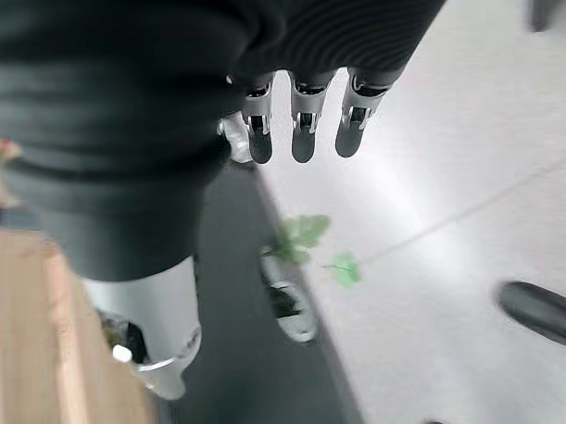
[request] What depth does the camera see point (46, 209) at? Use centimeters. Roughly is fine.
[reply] 5 centimeters
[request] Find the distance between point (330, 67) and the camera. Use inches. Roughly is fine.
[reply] 4 inches
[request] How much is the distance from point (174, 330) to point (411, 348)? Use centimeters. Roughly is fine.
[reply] 58 centimeters
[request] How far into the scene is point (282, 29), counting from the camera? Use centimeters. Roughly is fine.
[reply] 7 centimeters
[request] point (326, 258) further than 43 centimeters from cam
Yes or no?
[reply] Yes
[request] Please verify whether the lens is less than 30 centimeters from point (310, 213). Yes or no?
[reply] No
